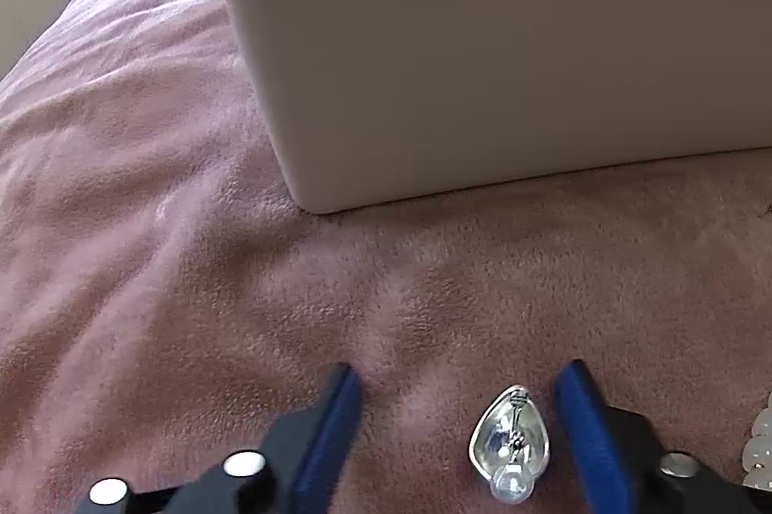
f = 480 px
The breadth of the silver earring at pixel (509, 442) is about 18mm.
